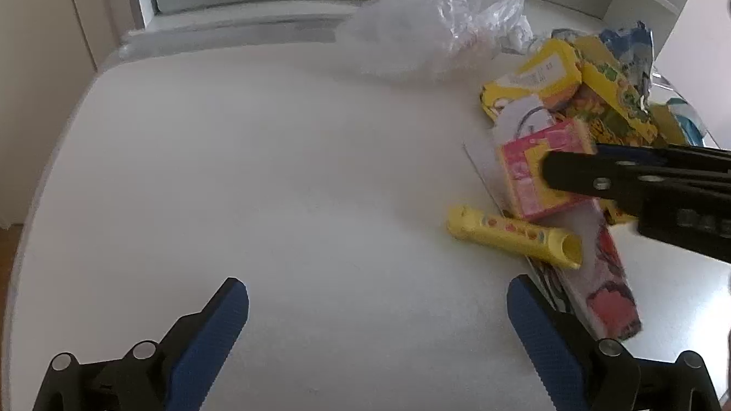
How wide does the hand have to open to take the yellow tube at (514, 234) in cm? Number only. 1.9
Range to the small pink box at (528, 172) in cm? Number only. 16.5
